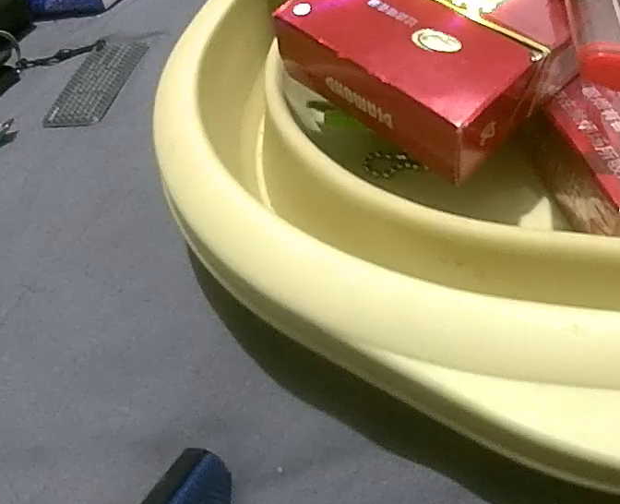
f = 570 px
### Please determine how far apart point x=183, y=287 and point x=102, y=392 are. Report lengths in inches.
1.2 in.

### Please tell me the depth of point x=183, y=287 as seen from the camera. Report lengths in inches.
5.0 in.

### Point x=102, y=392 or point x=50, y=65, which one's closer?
Point x=102, y=392.

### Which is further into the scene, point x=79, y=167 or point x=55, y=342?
Point x=79, y=167.

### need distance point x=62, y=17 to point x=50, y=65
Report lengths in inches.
1.8 in.

